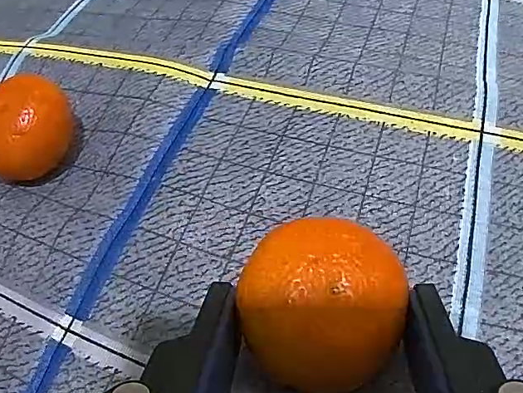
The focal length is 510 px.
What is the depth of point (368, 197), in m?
0.16
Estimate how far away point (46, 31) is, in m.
0.23
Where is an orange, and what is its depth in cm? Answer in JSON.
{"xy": [321, 290], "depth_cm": 9.9}
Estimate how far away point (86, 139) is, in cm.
17.5
